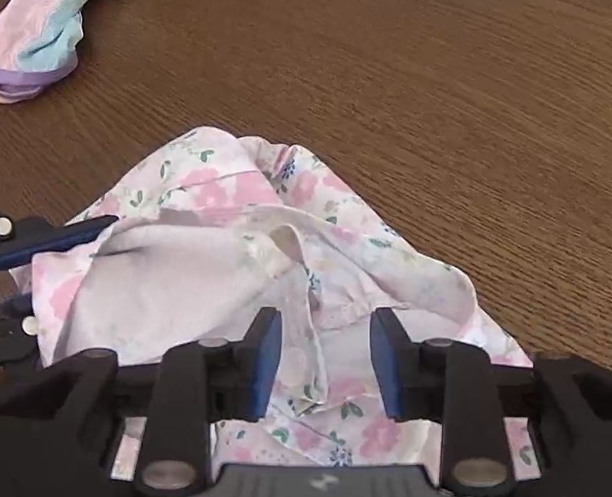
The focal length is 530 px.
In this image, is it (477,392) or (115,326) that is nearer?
(477,392)

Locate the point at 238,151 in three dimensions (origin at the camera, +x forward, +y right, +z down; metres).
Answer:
(0.216, -0.028, -0.040)

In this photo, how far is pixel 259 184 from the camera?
0.680ft

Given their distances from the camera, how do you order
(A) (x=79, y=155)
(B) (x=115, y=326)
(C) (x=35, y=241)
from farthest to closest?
1. (A) (x=79, y=155)
2. (C) (x=35, y=241)
3. (B) (x=115, y=326)

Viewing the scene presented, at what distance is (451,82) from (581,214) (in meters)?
0.098

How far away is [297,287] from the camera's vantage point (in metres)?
0.160

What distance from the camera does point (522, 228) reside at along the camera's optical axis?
0.214 metres

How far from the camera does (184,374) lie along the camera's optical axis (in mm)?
83

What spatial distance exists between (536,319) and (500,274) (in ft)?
0.079

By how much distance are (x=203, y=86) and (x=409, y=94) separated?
122 millimetres

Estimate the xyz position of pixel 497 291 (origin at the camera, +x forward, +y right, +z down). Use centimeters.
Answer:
(20.5, 7.7, 1.8)

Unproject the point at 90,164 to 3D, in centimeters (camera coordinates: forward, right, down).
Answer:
(29.6, -12.9, -4.8)

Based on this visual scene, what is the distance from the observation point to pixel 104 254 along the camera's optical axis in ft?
0.537

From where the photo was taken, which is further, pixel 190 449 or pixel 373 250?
pixel 373 250

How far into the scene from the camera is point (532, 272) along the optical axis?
0.205m

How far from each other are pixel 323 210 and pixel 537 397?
147mm

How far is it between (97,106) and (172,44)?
6.5cm

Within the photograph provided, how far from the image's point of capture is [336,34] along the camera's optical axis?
293 mm

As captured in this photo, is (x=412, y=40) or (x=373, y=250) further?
(x=412, y=40)

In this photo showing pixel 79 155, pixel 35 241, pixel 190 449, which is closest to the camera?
pixel 190 449

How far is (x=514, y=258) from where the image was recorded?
20.9 centimetres

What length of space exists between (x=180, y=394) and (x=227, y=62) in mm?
266

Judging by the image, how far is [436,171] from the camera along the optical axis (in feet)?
0.776
